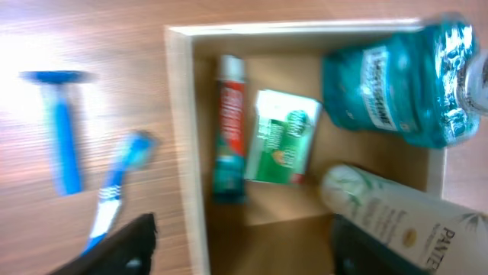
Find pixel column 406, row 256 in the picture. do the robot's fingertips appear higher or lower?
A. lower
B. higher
B
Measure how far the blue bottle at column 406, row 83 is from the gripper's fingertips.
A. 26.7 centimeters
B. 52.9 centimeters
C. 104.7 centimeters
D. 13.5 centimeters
D
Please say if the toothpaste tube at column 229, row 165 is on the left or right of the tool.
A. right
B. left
B
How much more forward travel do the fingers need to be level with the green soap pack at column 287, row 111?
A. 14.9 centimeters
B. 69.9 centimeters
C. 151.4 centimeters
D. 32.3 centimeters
A
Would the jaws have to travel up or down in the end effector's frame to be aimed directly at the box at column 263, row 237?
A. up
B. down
B
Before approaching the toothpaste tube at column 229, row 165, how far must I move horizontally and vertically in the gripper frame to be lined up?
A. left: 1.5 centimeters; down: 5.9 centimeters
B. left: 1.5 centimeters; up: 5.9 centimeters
A
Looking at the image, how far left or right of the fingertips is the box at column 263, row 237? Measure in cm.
right: 2.0 centimeters
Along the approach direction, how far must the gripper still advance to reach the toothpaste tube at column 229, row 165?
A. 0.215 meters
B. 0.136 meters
B
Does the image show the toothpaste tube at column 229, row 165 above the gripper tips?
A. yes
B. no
A
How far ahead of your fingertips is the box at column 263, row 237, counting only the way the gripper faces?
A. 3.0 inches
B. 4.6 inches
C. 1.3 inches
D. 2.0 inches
B
